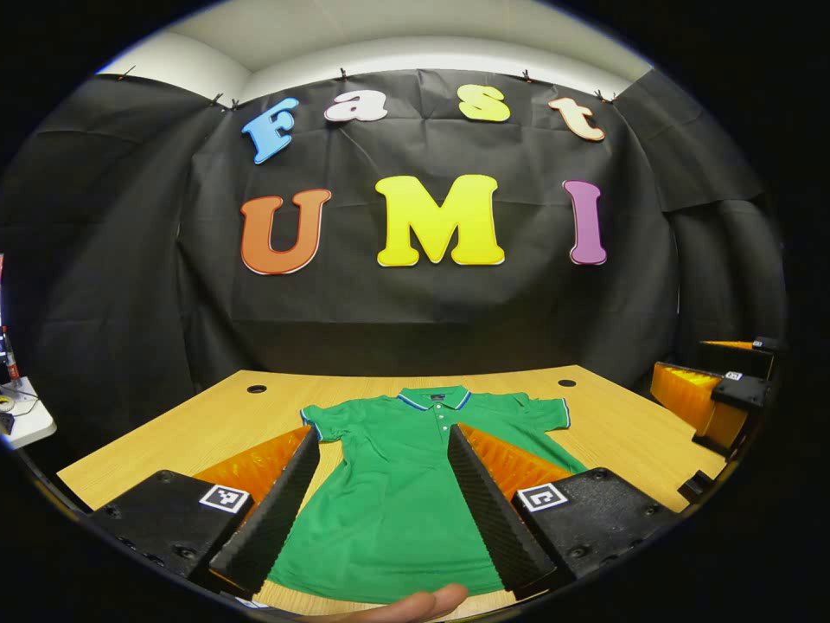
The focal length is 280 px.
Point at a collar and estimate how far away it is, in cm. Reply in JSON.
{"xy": [455, 394], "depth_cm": 59.0}
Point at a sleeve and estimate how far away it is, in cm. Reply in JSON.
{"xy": [543, 414], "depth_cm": 46.5}
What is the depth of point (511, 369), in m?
0.714
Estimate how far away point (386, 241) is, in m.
0.701
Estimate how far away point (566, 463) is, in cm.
29.4
